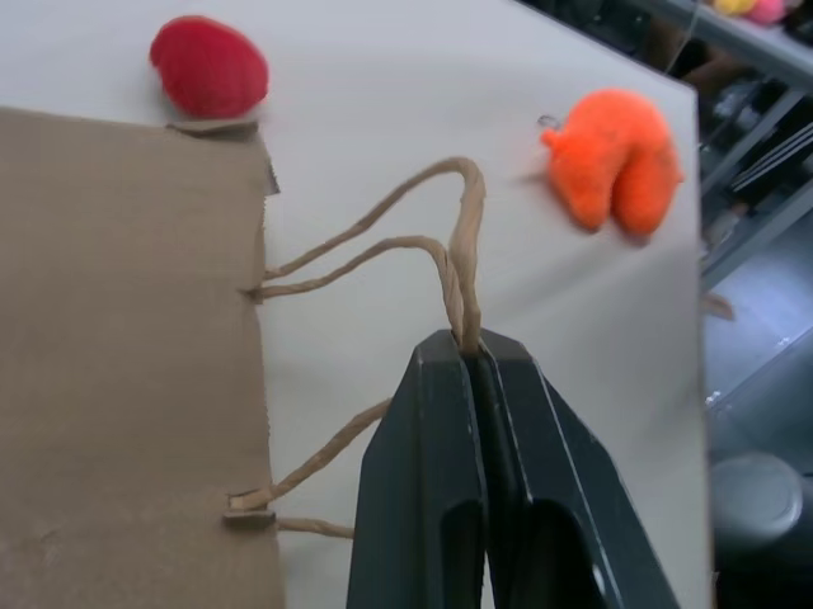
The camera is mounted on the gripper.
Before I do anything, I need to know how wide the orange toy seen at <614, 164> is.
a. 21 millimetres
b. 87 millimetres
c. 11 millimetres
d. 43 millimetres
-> b
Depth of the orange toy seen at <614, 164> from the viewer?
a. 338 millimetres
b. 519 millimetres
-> a
